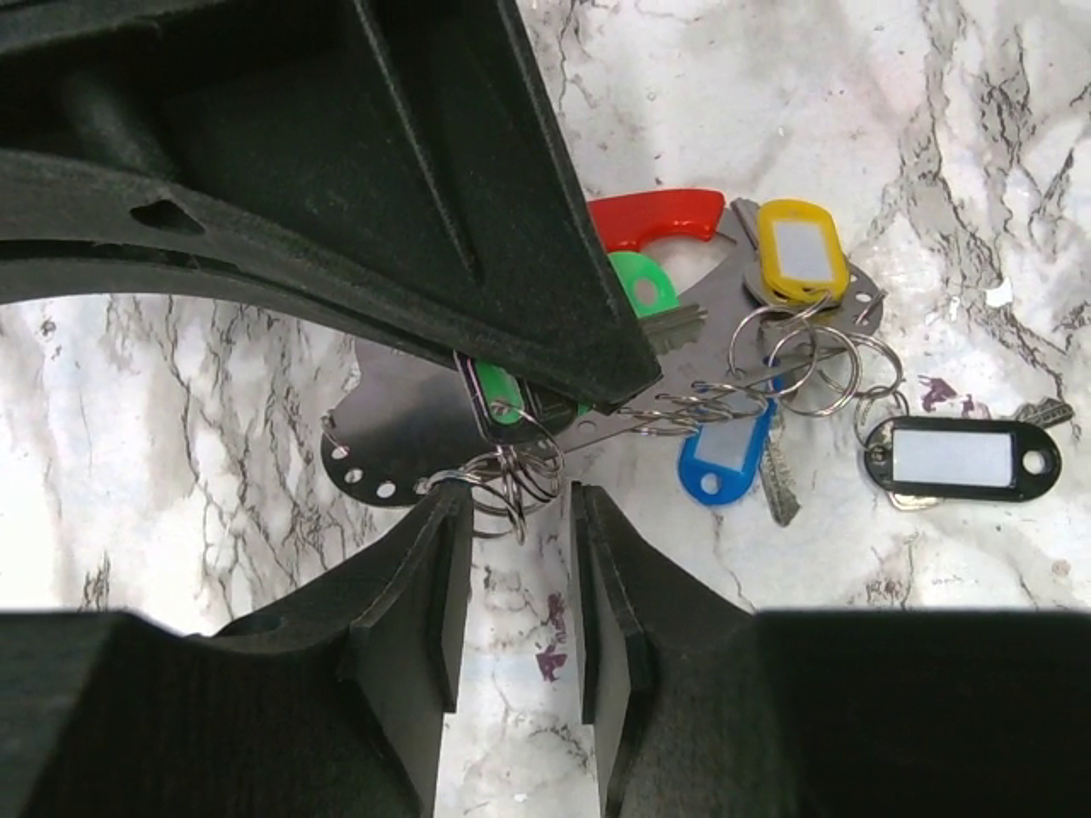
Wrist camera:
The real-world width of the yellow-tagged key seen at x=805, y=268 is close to 2.2 cm.
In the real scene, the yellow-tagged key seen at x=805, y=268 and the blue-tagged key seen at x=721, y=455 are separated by 5.8 cm, point to point.
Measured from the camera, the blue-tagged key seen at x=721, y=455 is 19.8 cm away.
